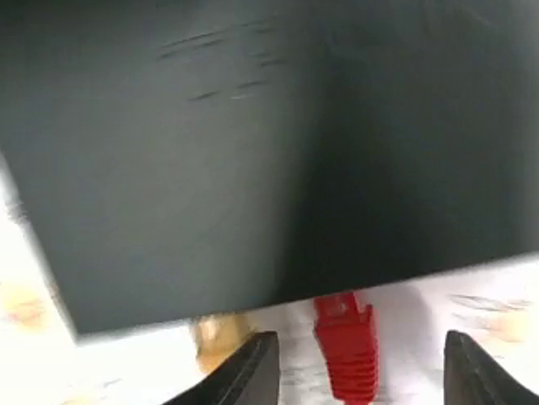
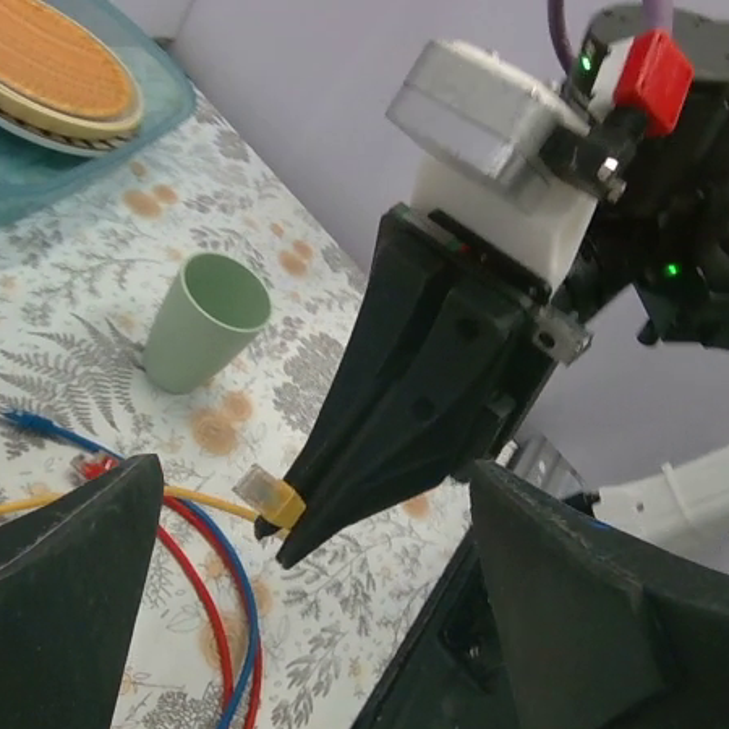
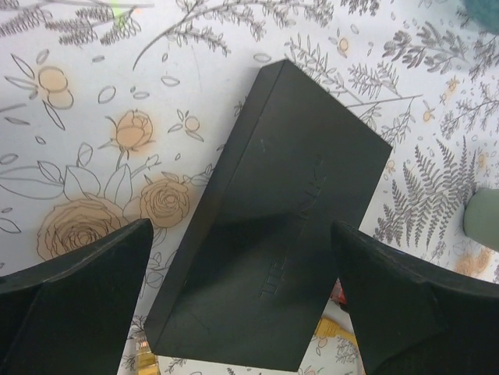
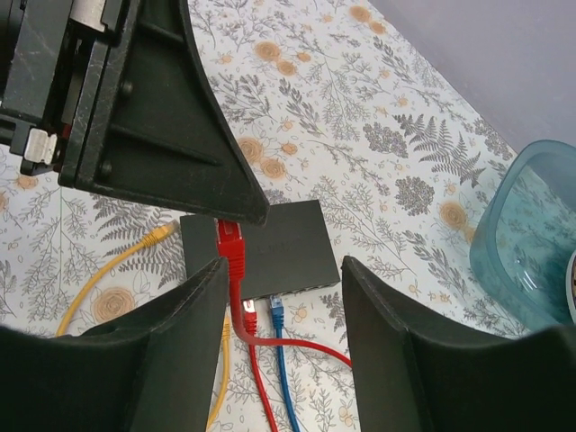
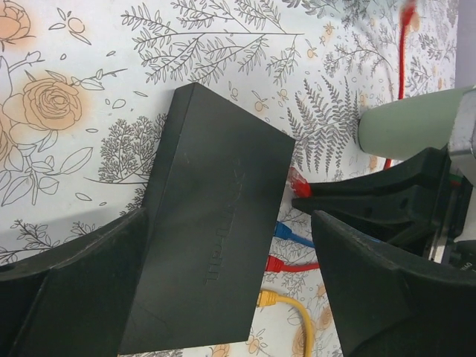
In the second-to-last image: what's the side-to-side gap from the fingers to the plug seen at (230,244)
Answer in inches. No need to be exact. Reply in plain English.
Close to 1 inch left.
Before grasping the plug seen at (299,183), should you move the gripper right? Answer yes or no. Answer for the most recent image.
yes
